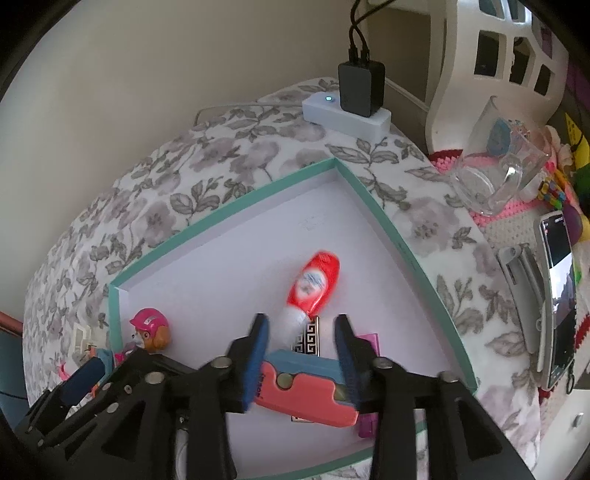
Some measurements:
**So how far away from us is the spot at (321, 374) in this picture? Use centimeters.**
12.4cm.

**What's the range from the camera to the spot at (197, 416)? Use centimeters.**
4.8cm.

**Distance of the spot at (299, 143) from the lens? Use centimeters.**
25.7cm.

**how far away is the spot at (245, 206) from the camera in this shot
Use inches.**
8.1in.

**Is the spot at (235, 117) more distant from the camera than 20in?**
No.

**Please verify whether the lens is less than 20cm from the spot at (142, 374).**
Yes.

